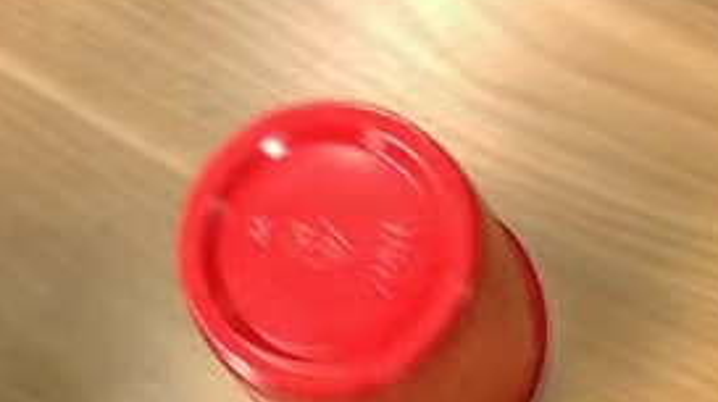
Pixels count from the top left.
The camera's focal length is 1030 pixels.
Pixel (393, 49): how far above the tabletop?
around 0.000 m
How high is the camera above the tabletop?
around 0.312 m
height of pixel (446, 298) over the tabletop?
around 0.112 m
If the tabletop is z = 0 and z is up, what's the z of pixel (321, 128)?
around 0.112 m
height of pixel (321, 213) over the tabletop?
around 0.111 m
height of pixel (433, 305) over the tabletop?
around 0.112 m
